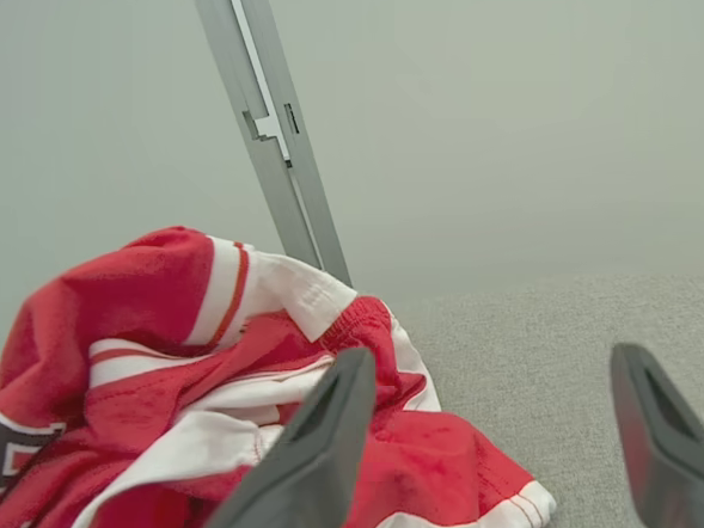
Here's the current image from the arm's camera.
Operator: Compute the depth of the point at column 593, row 41 in camera coordinates. Use a full sentence.
Robot: The distance between the camera and the point at column 593, row 41 comes out to 65.3 cm.
Operator: Compute the depth of the point at column 461, row 281 in camera coordinates. Use a full sentence.
Robot: The distance between the camera and the point at column 461, row 281 comes out to 78.9 cm.
Operator: Compute the depth of the point at column 65, row 362 in camera coordinates. Use a full sentence.
Robot: The distance between the camera and the point at column 65, row 362 comes out to 20.5 cm.
